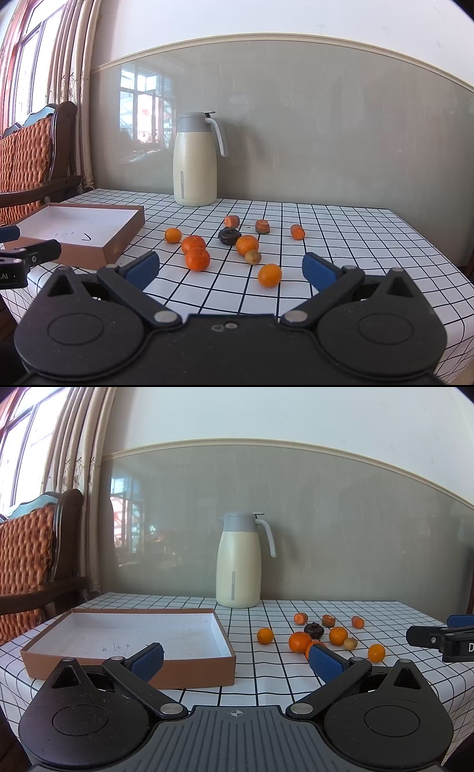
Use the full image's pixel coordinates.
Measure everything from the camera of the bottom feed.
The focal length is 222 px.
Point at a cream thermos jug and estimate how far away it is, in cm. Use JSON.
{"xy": [238, 562], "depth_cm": 60.6}
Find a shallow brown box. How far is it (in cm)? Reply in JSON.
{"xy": [130, 642], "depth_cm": 38.1}
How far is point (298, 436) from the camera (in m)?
0.66
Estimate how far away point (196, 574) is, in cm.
76.2
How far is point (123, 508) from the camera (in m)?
0.72
